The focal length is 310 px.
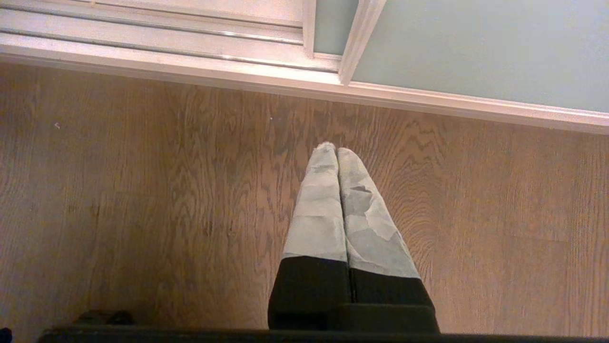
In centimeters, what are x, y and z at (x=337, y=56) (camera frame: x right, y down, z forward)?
(5.0, -19.0, 50.2)

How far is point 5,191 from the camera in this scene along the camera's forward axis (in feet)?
1.897

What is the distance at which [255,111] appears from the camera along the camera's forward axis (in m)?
0.595

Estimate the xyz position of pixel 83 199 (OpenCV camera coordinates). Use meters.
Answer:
(-0.430, 0.053, 0.582)

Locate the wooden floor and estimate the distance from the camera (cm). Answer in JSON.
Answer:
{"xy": [142, 190], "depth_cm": 58.6}

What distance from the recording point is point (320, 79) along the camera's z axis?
1.737 ft

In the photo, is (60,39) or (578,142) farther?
(578,142)

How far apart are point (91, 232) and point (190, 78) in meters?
0.352

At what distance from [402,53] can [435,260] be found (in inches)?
16.35

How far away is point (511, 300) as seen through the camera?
0.609m

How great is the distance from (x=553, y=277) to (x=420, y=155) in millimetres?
370

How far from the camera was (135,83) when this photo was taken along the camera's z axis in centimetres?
58.9

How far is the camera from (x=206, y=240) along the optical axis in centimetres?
58.8

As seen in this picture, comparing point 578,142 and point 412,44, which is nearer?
point 412,44

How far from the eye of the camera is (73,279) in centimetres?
57.9

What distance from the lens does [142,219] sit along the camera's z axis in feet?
1.919

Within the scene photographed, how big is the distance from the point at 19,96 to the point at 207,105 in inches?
14.22

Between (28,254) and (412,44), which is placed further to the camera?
(28,254)
